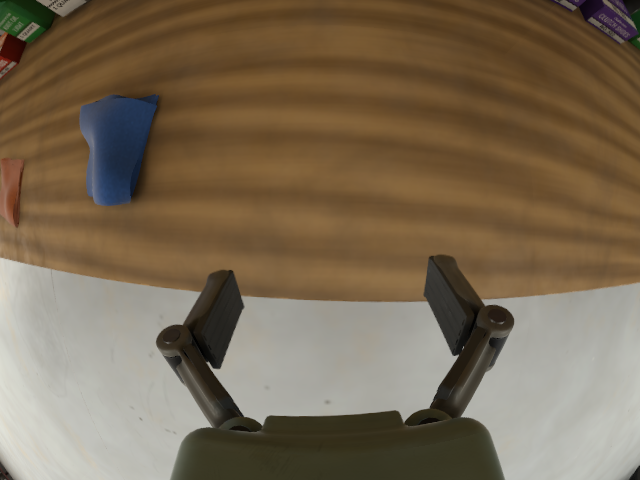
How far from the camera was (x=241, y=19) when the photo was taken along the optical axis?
232 mm

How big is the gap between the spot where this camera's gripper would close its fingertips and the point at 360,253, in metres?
0.119

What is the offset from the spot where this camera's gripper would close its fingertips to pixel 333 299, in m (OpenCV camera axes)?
(0.007, 0.035, 0.119)

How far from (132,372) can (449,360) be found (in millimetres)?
846

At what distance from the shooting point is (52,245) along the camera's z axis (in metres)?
0.271

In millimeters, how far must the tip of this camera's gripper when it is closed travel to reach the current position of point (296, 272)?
122

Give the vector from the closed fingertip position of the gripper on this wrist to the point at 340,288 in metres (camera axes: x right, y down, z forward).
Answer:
(0.013, 0.024, 0.118)

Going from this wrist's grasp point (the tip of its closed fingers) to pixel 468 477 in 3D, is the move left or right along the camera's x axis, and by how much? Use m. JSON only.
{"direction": "right", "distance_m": 0.021}

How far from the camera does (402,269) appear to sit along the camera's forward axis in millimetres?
248

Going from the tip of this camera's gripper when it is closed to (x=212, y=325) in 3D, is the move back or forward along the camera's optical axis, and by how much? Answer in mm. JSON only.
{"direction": "back", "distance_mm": 33}

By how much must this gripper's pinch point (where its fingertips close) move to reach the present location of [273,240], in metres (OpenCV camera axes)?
(-0.049, -0.021, 0.117)

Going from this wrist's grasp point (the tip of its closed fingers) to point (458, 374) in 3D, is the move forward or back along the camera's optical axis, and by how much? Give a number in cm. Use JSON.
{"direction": "back", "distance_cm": 6.8}

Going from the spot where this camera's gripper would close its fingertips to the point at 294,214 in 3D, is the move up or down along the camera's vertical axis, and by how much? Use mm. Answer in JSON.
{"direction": "up", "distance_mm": 45}

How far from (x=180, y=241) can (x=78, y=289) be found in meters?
0.676

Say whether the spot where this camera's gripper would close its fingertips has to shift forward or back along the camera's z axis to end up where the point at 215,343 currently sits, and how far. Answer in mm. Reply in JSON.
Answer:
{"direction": "back", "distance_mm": 31}

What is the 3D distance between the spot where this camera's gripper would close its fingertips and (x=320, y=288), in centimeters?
12.1

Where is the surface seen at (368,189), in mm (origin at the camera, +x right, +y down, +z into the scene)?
(44, -46, 243)

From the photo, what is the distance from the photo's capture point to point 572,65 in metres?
0.209

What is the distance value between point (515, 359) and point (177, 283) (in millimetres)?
756

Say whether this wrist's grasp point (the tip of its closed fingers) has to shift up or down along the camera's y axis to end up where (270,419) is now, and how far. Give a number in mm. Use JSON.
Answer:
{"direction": "down", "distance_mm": 20}
